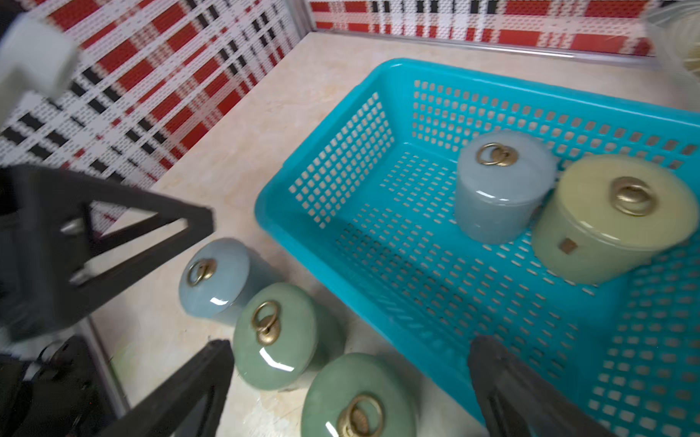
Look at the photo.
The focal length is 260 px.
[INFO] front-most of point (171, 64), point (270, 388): Point (270, 388)
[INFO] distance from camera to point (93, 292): 12.0 centimeters
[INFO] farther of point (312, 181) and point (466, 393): Point (312, 181)
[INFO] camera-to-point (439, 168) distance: 36.7 centimeters
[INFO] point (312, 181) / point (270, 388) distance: 20.3 centimeters
